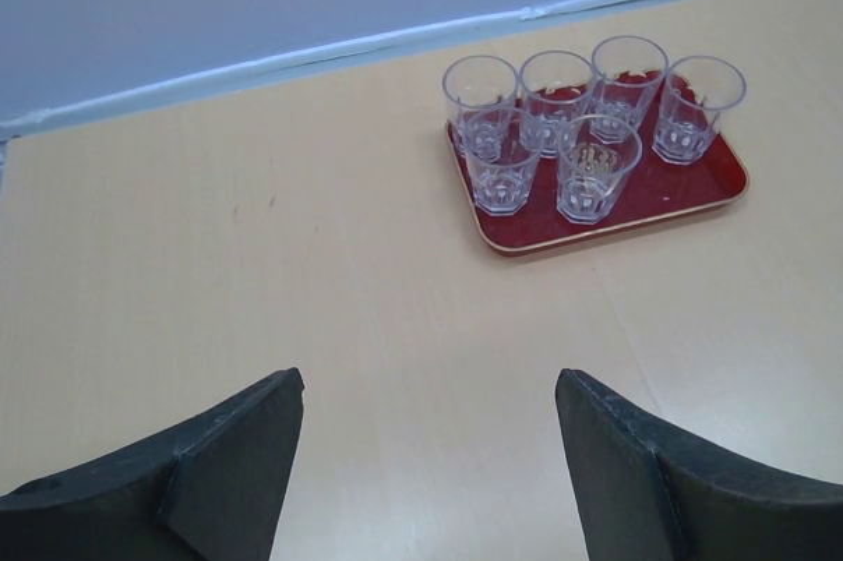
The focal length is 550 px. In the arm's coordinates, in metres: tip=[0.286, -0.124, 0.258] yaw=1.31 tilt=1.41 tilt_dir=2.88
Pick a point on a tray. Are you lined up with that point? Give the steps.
Tray: pixel (525, 232)
Spot straight below the gripper: (457, 529)
Offset right in the picture ≈ 0.061 m
Offset up in the picture ≈ 0.236 m
Picture right, in the arm's axes = (cos(yaw), sin(yaw)) = (cos(1.31), sin(1.31)) = (0.258, 0.966)
Picture up, in the arm's axes = (-sin(yaw), cos(yaw)) = (-0.966, 0.258)
Move = offset right · picture right + offset up · picture up = 0.061 · (0.258, 0.966) + 0.236 · (-0.966, 0.258) = (-0.212, 0.120) m
New position = tip + move = (0.286, -0.124) + (-0.212, 0.120) = (0.074, -0.004) m
Length of the move = √((-0.212)² + 0.120²) = 0.244 m
Lined up (within 0.02 m)? 0.244 ≥ 0.02, so no
